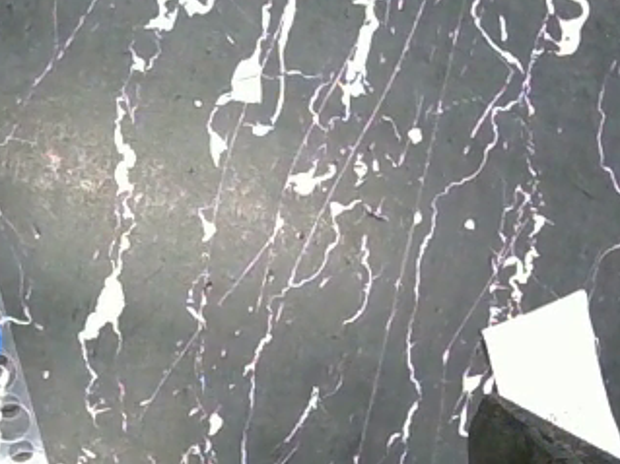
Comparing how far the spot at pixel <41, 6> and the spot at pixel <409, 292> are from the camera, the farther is the spot at pixel <409, 292>.
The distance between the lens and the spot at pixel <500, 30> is 395 mm.
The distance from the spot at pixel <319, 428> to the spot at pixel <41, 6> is 210 mm.
